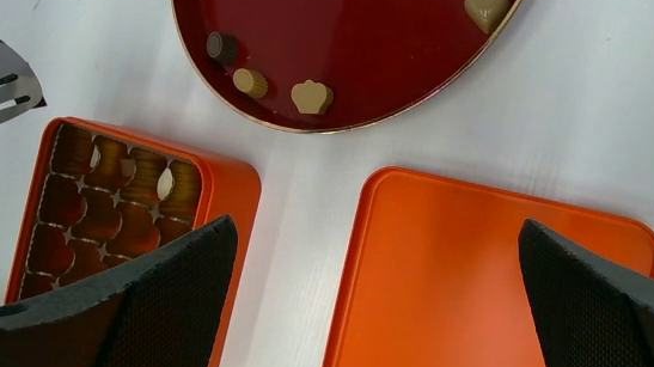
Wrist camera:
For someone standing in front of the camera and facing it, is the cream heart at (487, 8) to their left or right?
left

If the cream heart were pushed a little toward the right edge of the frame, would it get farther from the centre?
yes

